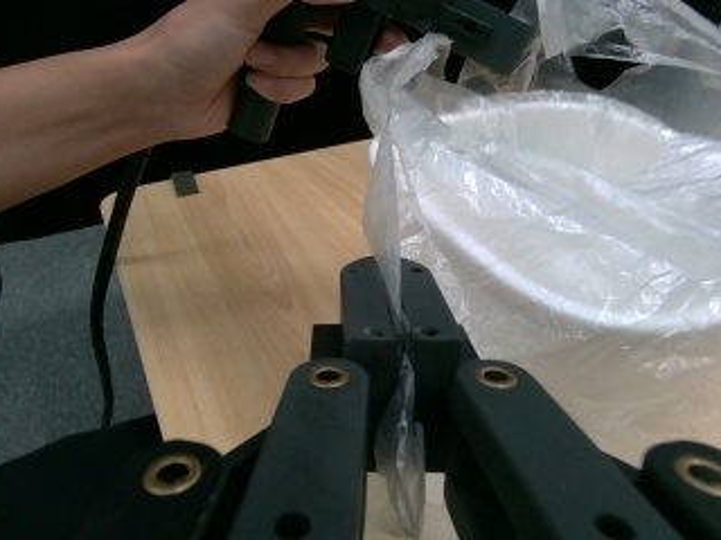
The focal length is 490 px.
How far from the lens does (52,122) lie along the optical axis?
0.231 meters

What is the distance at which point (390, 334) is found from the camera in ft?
0.270

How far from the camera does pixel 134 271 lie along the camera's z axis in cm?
35.8

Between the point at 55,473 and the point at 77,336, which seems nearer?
the point at 55,473

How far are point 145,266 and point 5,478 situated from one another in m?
0.159

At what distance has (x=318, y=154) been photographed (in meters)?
0.528

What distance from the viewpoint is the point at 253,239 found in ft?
1.303

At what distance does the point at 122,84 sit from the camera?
22.7 cm

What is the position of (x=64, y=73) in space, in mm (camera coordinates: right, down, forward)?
(-141, -94, 225)

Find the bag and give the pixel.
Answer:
[650,192]

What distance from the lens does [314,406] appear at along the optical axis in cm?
6.5

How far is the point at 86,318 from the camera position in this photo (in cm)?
117.1

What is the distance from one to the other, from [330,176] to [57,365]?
91.1cm

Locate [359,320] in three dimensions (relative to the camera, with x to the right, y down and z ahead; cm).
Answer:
(0.0, 0.9, 8.6)

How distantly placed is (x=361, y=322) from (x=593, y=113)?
17.4 centimetres

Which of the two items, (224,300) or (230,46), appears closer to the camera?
(230,46)

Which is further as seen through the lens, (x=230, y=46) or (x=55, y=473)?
(x=55, y=473)

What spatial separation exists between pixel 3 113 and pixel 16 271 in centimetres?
131.7
